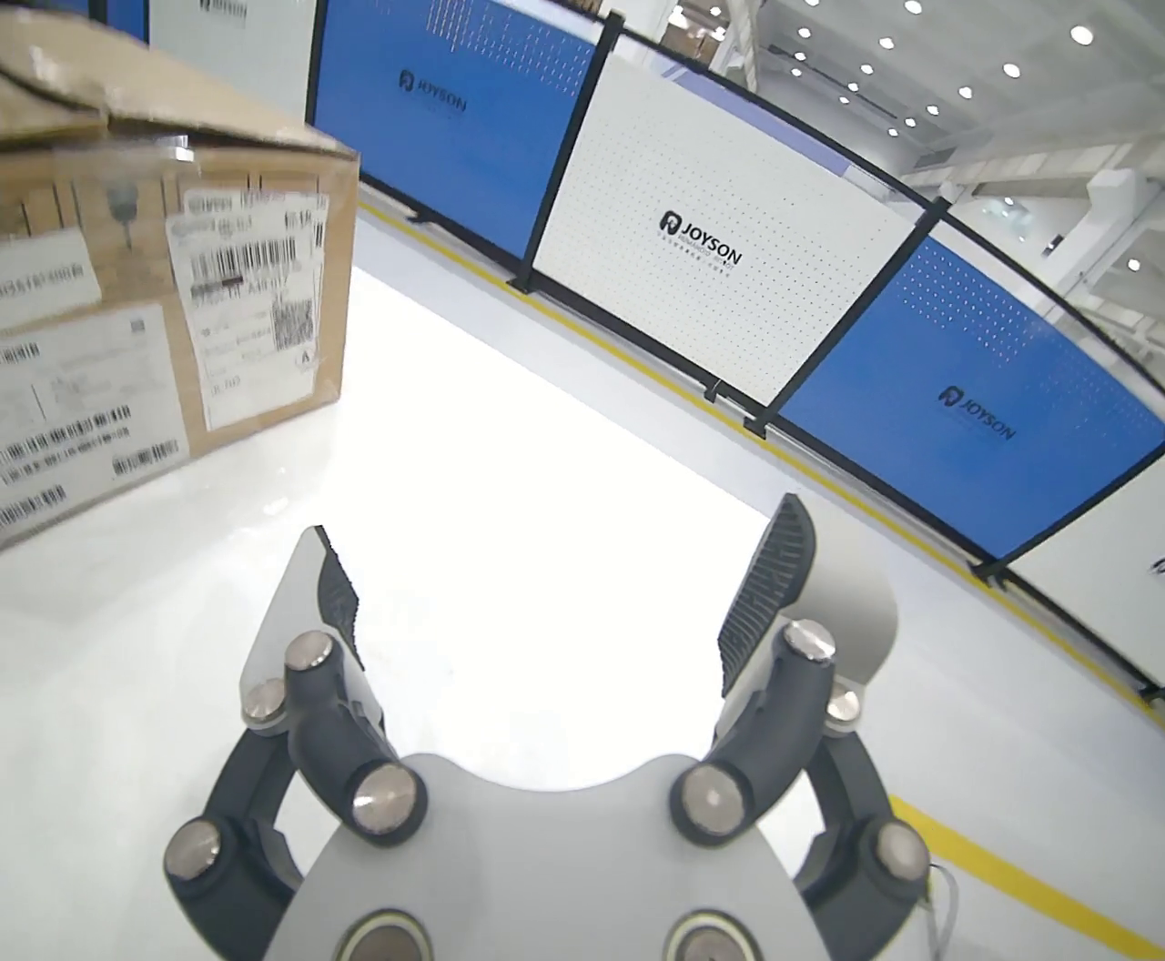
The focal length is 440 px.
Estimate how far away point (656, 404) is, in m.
1.954
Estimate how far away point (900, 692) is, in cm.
131.1
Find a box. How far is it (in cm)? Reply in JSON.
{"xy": [179, 225], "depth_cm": 17.4}
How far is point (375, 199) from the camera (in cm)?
239.2
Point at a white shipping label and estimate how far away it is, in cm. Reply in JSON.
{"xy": [248, 261], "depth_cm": 21.0}
